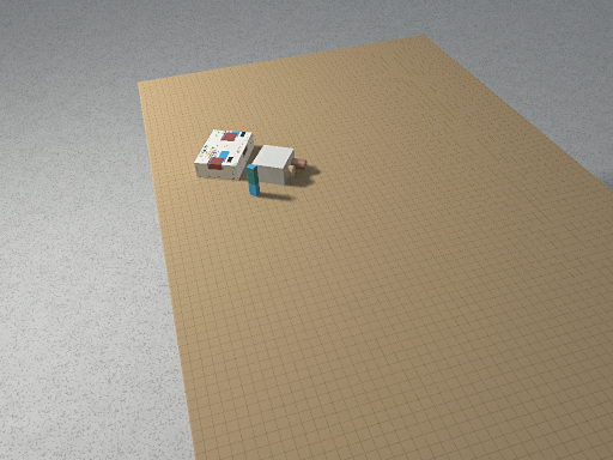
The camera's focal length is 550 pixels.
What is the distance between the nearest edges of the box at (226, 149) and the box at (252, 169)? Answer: 1.7 inches
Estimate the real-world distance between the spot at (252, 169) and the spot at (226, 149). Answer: 4.5 inches
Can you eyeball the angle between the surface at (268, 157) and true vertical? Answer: 90 degrees
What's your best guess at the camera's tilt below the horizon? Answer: 41 degrees
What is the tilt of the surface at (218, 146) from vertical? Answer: 90 degrees
